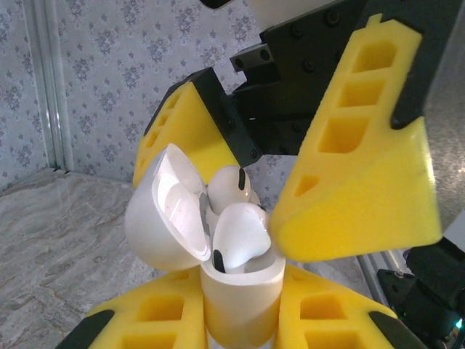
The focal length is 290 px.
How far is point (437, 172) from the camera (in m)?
0.062
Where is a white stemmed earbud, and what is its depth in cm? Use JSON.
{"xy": [241, 238], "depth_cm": 6.7}
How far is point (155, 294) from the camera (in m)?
0.069
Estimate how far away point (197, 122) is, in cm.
14.7
